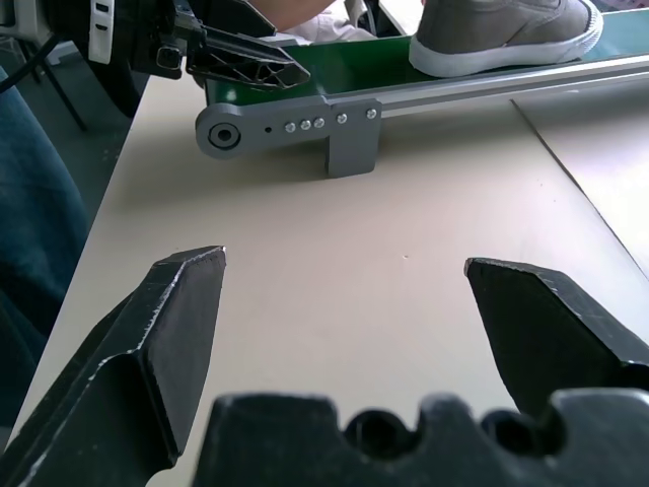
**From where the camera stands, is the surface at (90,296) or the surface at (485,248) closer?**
surface at (90,296)

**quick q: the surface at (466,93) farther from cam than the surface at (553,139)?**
no

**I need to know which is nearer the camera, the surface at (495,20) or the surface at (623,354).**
surface at (623,354)

